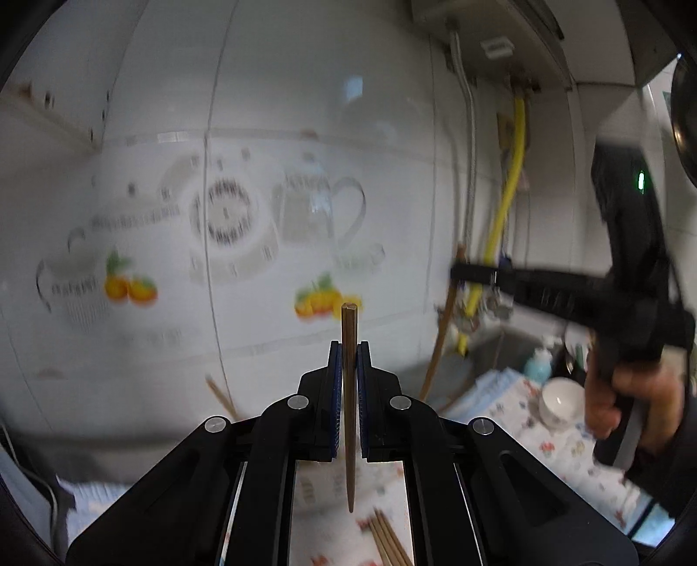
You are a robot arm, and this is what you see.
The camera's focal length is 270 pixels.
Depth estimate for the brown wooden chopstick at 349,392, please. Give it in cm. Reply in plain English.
Seen from the camera, the brown wooden chopstick at 349,392 lies at a depth of 11.9 cm.

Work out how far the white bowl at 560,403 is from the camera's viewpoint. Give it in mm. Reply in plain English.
Seen from the camera, the white bowl at 560,403 lies at a depth of 413 mm.

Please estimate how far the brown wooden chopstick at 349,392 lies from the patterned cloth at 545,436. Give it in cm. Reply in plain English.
The real-world distance between the brown wooden chopstick at 349,392 and the patterned cloth at 545,436 is approximately 52.3 cm.

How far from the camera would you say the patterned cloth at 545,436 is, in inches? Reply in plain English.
The depth of the patterned cloth at 545,436 is 14.3 in.

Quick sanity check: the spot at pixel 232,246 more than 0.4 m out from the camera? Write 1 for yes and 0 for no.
0

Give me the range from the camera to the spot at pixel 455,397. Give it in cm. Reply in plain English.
The estimated depth of the spot at pixel 455,397 from the camera is 52.5 cm.

